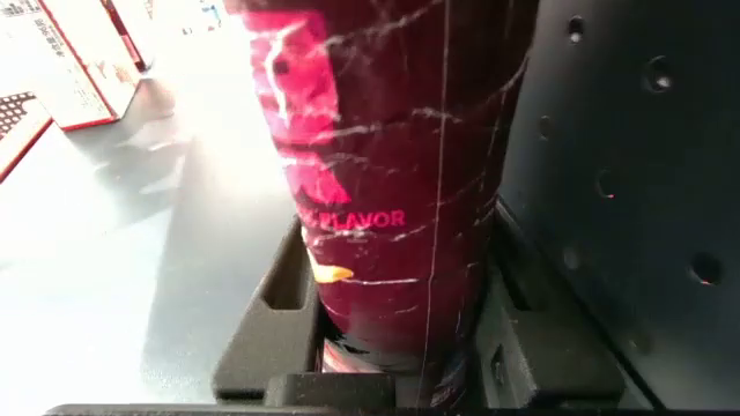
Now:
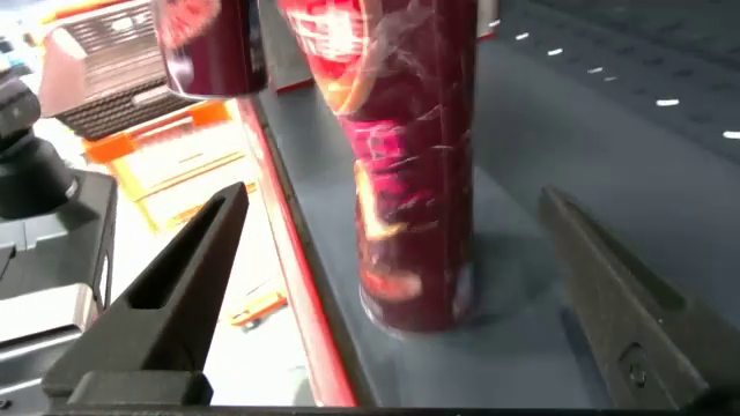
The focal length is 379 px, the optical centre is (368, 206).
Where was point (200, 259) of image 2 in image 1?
on the gripper
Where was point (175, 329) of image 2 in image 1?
on the gripper
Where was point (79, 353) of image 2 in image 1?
on the gripper
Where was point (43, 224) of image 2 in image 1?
out of view
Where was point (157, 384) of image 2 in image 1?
on the gripper
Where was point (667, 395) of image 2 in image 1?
on the gripper
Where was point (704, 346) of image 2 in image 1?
on the gripper
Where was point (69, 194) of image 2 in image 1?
out of view
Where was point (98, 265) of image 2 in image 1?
out of view
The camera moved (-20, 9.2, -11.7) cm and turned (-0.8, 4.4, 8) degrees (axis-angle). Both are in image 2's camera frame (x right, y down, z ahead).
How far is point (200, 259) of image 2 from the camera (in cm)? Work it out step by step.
In image 1: it moves with the camera, so can't triangulate
Depth ~ 8.7 cm
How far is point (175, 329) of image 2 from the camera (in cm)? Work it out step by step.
In image 1: it moves with the camera, so can't triangulate
Depth ~ 7.5 cm
